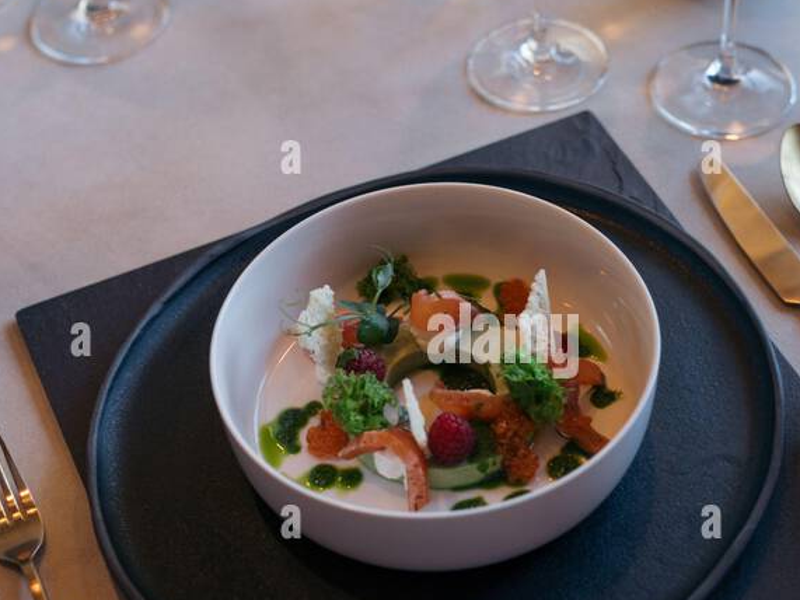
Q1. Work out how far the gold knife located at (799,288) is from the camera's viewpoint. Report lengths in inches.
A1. The camera is 36.9in from the gold knife located at (799,288).

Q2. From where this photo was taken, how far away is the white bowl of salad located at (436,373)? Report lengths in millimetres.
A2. Its depth is about 880mm.

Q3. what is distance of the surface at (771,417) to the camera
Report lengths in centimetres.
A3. About 87.0cm from the camera.

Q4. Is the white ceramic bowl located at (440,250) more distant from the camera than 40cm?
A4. yes

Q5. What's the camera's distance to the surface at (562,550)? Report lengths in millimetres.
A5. About 835mm.

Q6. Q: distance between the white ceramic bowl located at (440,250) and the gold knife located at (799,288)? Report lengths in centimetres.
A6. Somewhere around 16.0cm.

